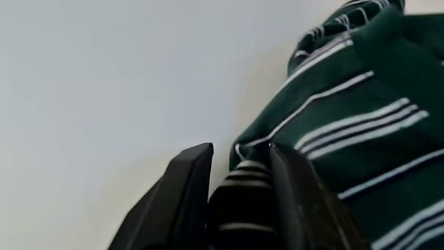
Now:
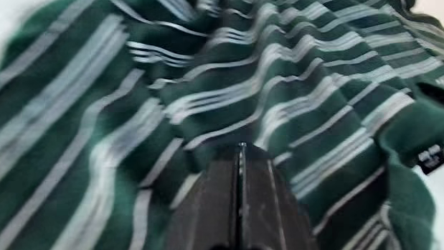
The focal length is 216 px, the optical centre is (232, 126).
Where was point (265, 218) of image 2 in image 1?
on the gripper
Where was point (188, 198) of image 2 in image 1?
on the gripper
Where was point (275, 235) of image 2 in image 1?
on the gripper
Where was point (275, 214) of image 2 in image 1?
on the gripper
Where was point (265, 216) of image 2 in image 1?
on the gripper
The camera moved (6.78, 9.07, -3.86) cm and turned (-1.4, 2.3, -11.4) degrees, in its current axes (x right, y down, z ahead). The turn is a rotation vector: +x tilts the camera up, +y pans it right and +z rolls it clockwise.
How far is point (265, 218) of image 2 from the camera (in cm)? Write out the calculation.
In image 1: it moves with the camera, so can't triangulate
Depth ≈ 5.7 cm
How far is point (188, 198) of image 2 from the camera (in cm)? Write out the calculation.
In image 1: it moves with the camera, so can't triangulate
Depth ≈ 6.2 cm
